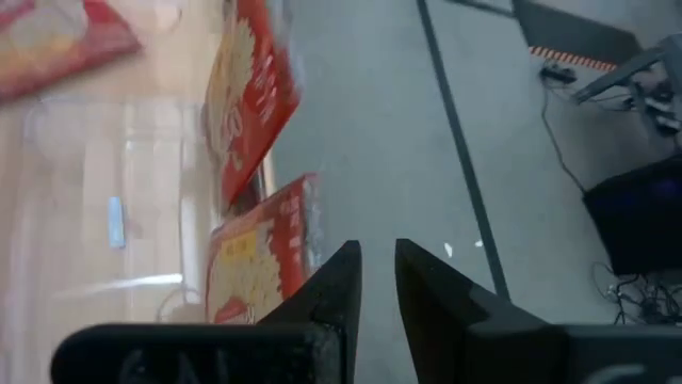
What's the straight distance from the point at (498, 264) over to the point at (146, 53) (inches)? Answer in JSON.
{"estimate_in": 60.4}
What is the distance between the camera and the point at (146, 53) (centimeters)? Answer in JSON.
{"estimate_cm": 30.5}
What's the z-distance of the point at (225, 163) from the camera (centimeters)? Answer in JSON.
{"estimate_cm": 23.7}
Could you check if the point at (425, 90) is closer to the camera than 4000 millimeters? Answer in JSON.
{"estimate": true}
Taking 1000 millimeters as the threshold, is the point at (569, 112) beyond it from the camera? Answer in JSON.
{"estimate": true}
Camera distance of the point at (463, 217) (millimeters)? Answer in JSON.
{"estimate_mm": 1518}
